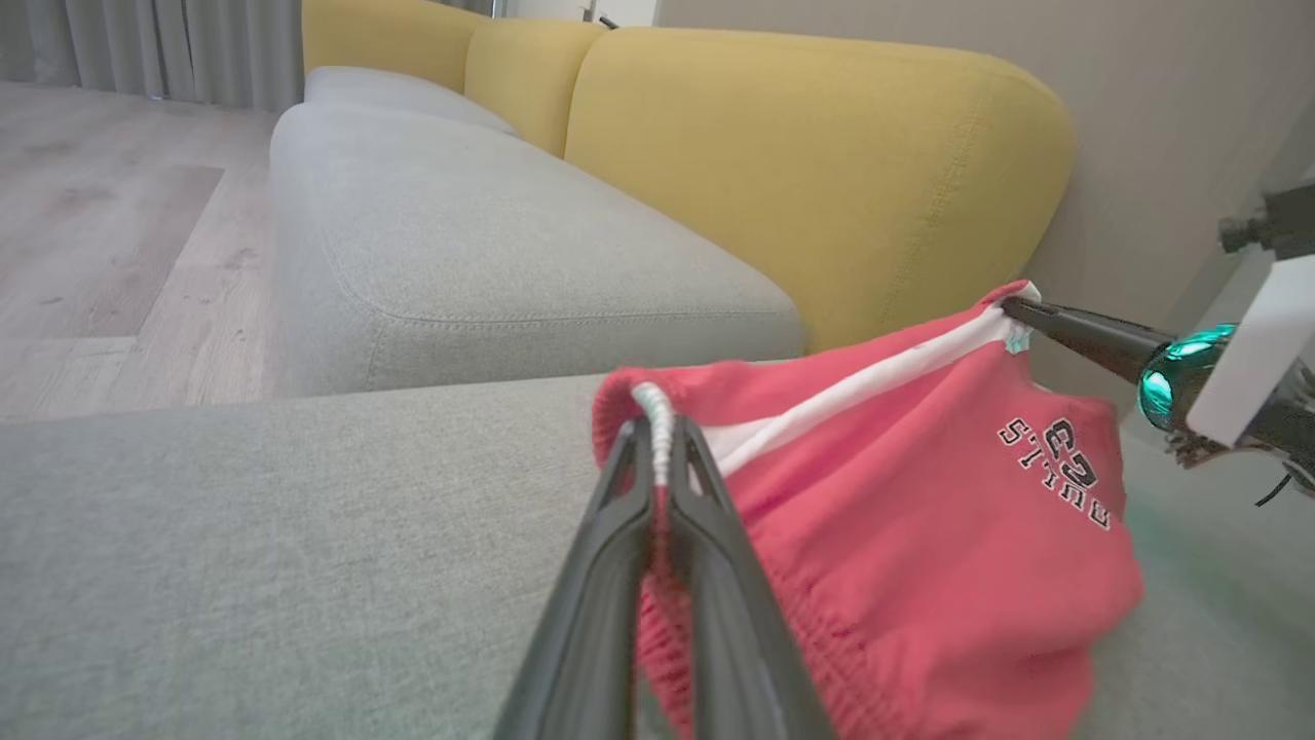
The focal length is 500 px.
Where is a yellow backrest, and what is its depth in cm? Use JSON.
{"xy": [860, 160], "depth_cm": 64.6}
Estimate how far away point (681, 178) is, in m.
0.954
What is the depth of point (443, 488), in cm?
18.2
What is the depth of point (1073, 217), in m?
0.721
